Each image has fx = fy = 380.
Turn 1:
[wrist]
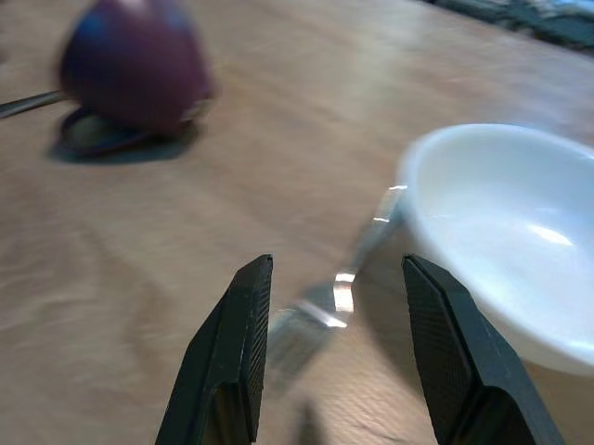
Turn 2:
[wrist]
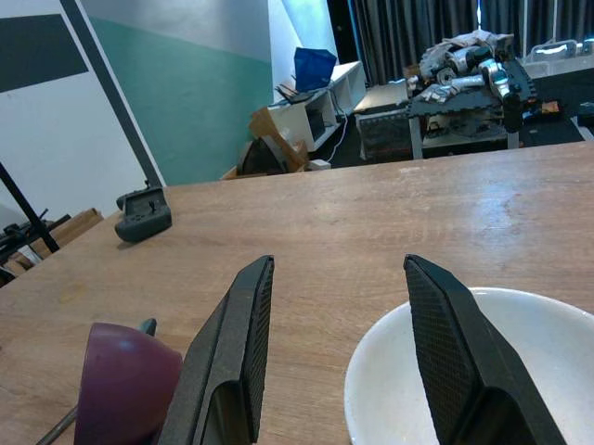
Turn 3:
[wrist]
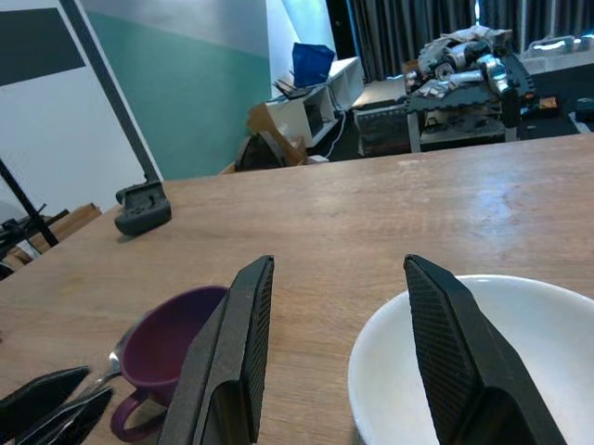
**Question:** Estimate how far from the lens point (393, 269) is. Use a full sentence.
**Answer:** The distance between the lens and point (393, 269) is 0.355m.

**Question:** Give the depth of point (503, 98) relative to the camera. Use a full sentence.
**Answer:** The estimated depth of point (503, 98) from the camera is 1.314m.

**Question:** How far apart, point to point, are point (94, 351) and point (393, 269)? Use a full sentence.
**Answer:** The distance separating point (94, 351) and point (393, 269) is roughly 0.306m.

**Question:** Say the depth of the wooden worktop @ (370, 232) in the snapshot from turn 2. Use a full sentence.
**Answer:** The estimated depth of the wooden worktop @ (370, 232) in the snapshot from turn 2 from the camera is 0.435m.

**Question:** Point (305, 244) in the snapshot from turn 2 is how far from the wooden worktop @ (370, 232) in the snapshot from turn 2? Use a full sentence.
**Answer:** The segment joining the wooden worktop @ (370, 232) in the snapshot from turn 2 and point (305, 244) in the snapshot from turn 2 has a length of 0.078m.

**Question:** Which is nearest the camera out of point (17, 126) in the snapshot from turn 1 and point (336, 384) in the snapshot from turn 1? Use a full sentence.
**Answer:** Between point (17, 126) in the snapshot from turn 1 and point (336, 384) in the snapshot from turn 1, the one closer to the camera is point (336, 384) in the snapshot from turn 1.

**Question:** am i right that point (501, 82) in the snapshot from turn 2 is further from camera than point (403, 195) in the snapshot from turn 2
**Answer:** Yep.

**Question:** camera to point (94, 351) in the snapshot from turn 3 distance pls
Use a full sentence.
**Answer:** Measured from the camera, point (94, 351) in the snapshot from turn 3 is 0.371m away.

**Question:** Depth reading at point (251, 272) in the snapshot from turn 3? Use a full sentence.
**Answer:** The distance between the lens and point (251, 272) in the snapshot from turn 3 is 0.093m.

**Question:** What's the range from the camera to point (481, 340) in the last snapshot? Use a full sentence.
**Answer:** The depth of point (481, 340) in the last snapshot is 0.070m.

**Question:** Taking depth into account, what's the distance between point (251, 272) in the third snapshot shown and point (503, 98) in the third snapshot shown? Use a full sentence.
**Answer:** The vector from point (251, 272) in the third snapshot shown to point (503, 98) in the third snapshot shown has a length of 1.496m.

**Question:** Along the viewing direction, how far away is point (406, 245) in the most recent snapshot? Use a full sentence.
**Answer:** The distance between the camera and point (406, 245) in the most recent snapshot comes out to 0.382m.

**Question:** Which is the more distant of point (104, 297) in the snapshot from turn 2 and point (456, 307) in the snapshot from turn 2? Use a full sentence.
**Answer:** Given point (104, 297) in the snapshot from turn 2 and point (456, 307) in the snapshot from turn 2, the farther one from the lens is point (104, 297) in the snapshot from turn 2.

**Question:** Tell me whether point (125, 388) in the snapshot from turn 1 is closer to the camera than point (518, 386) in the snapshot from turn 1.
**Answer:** Nope.

